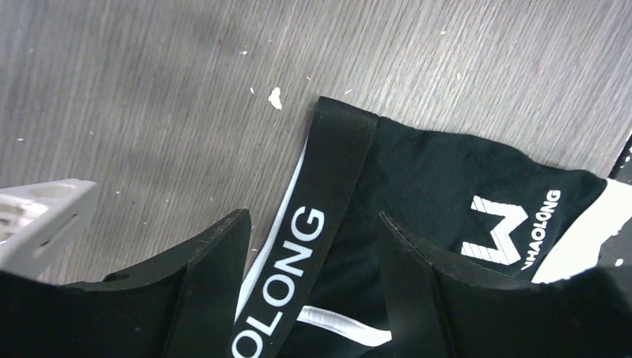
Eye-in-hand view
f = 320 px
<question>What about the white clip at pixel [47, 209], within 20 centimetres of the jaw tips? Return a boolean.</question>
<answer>true</answer>
